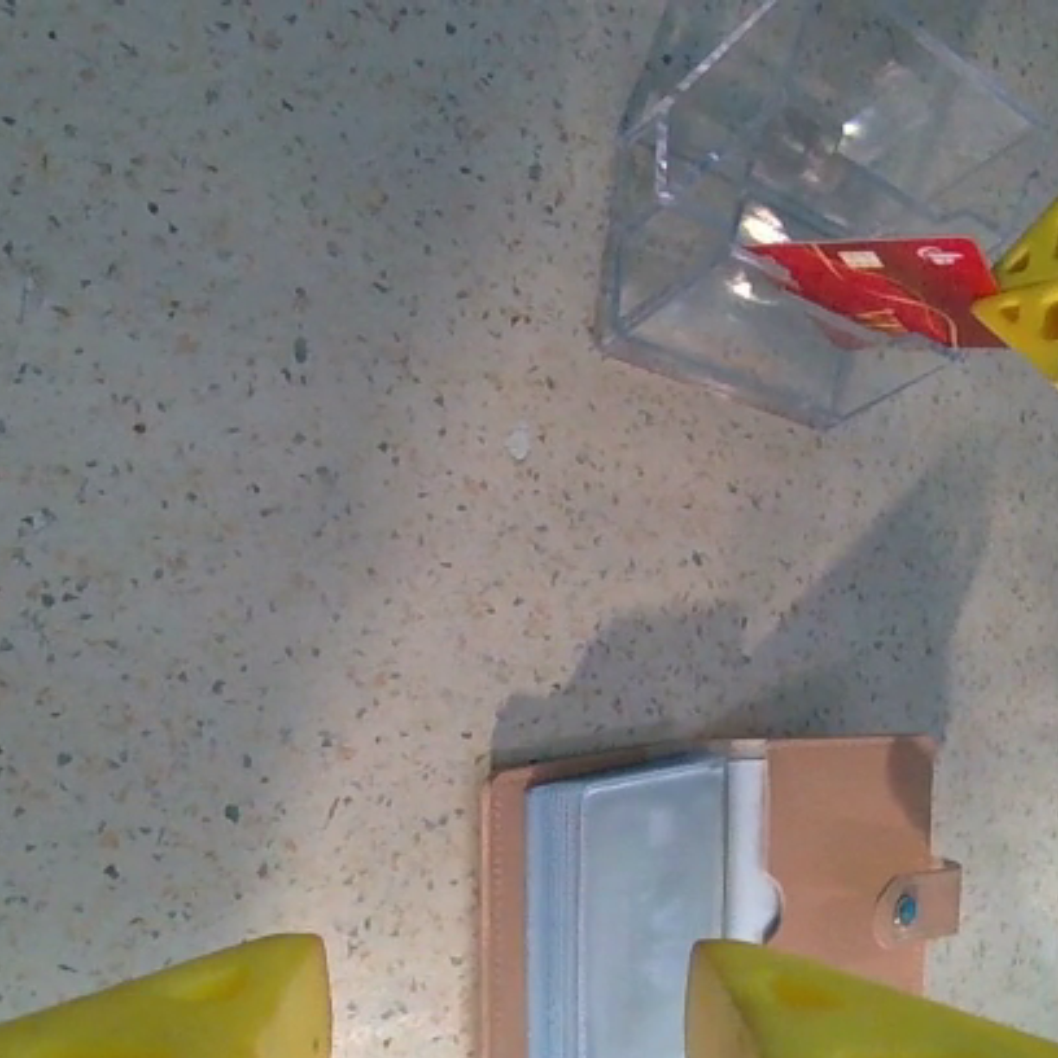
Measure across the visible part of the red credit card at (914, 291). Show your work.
Actual span ≈ 5.6 cm
Edges: (792, 291), (997, 291)
Span in pixels = 997 - 792 = 205 px
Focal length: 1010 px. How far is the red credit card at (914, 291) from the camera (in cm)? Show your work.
Depth = focal length × actual span / span in pixels = 1010 × 5.6 / 205 = 27.6 cm
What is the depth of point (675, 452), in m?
0.298
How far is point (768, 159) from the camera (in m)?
0.311
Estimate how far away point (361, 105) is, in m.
0.234
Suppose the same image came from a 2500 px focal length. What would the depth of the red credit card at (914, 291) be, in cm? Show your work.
Depth = focal length × actual span / span in pixels = 2500 × 5.6 / 205 = 68.3 cm
